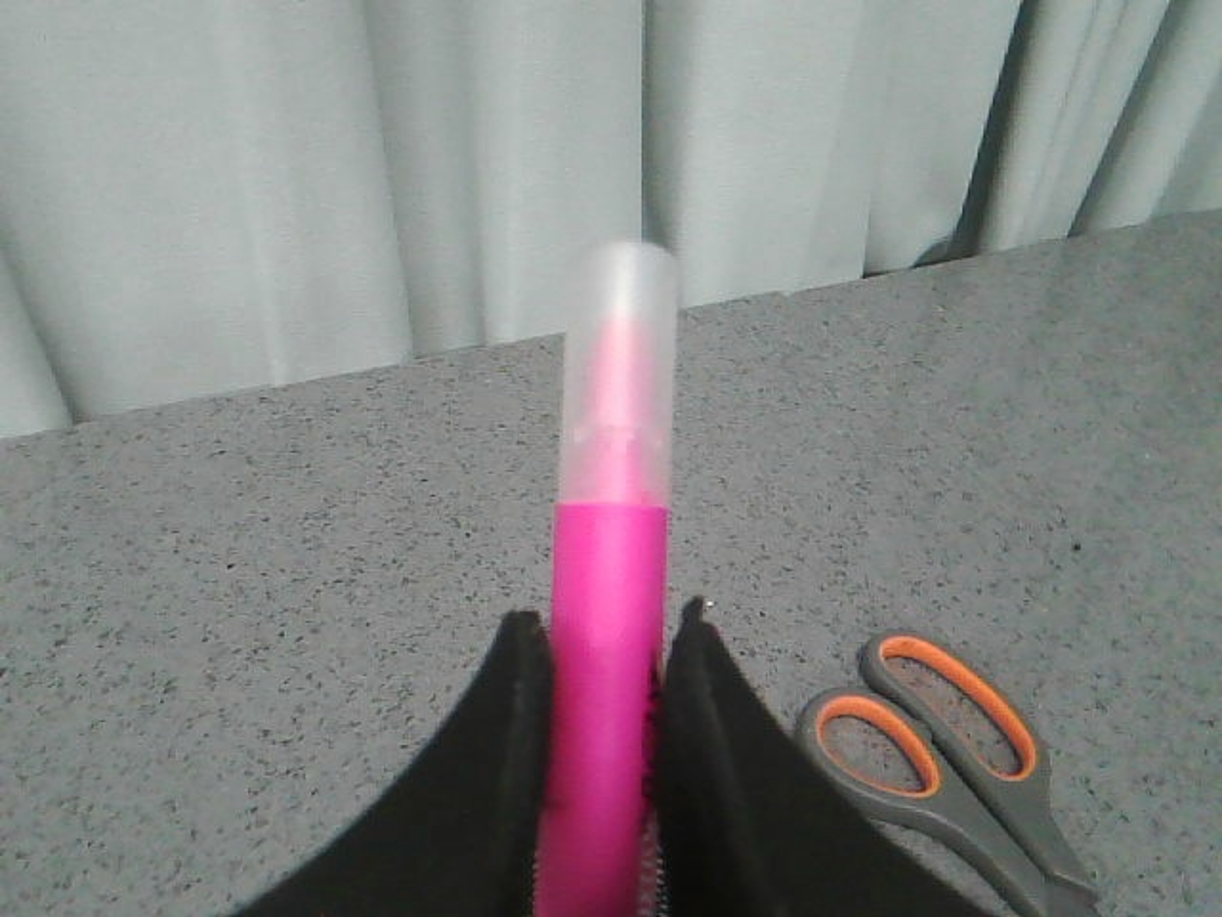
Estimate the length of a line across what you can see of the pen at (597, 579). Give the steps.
True size ≈ 1.3 cm
Edges: (555, 578), (666, 582)
Size in the image = √((666 - 555)² + (582 - 578)²) = 111 px
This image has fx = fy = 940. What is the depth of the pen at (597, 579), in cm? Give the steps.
Depth = focal length · true size / size in the image = 940 · 1.3 / 111 = 11.0 cm
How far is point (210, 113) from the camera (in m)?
0.374
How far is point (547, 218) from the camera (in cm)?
46.6
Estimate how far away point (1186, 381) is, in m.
0.523
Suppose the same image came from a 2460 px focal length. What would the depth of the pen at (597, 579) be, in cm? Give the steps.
Depth = focal length · true size / size in the image = 2460 · 1.3 / 111 = 28.8 cm
